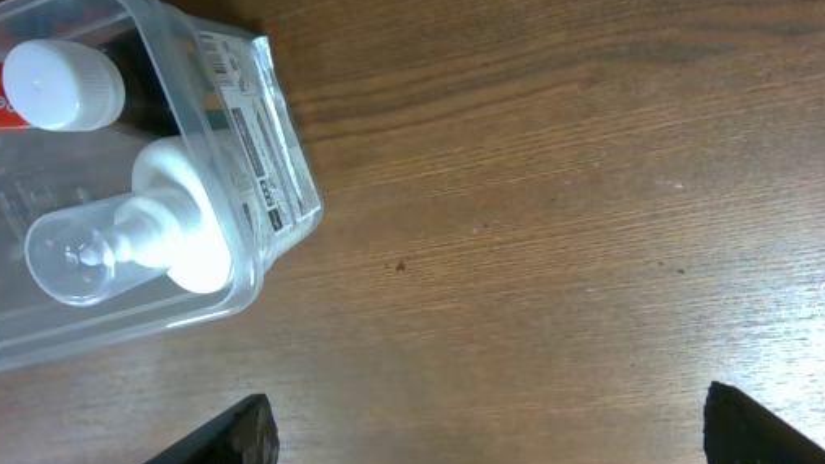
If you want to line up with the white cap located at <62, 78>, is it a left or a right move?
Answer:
left
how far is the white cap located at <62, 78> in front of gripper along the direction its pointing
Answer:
10.7 centimetres
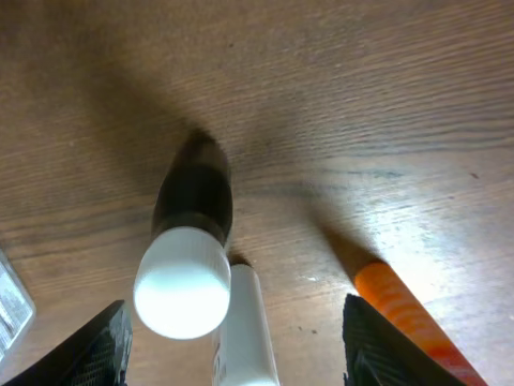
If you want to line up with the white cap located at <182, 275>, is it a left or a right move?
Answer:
left
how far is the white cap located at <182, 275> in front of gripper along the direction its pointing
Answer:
1.2 centimetres
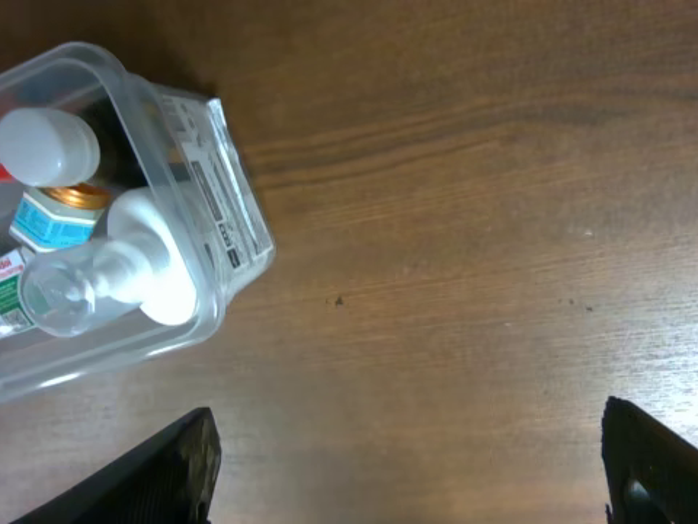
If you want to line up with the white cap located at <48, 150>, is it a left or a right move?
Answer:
left
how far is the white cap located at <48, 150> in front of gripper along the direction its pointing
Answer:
10.8 centimetres
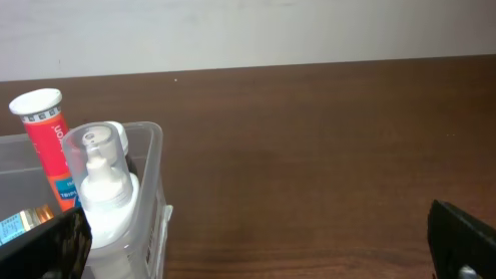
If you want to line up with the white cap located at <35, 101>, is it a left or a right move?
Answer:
left
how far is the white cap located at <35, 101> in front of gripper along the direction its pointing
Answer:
14.4 centimetres
